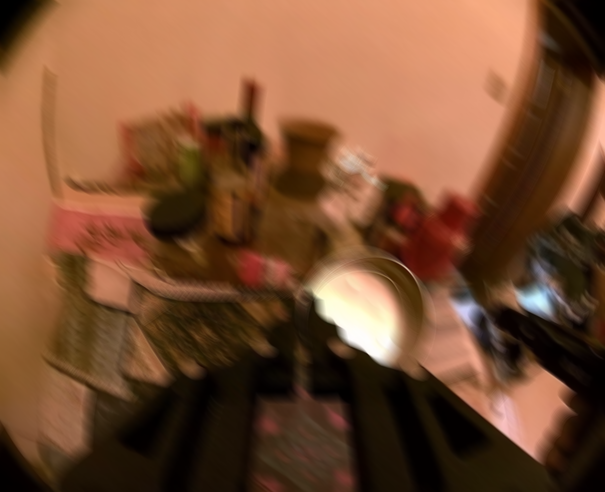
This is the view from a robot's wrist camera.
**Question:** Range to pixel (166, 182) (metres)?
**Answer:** 0.469m

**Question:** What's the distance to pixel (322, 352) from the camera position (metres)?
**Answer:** 0.082m

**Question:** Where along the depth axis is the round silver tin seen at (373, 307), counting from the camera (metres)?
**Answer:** 0.151m

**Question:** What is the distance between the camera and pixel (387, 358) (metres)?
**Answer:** 0.139m

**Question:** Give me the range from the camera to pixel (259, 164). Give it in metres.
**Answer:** 0.378m

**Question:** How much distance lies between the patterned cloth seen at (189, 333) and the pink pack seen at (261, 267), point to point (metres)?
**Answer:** 0.145m

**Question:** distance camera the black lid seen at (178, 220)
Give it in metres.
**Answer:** 0.238m

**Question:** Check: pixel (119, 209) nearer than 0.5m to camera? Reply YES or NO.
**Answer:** YES

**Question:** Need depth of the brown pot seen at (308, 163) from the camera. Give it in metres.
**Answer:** 0.278m

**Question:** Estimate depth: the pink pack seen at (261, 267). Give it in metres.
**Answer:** 0.327m

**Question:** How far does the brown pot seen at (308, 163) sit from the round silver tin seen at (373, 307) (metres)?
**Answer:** 0.196m

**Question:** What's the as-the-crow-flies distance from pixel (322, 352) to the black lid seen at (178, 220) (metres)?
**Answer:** 0.227m

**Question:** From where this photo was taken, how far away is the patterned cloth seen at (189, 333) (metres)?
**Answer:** 0.283m

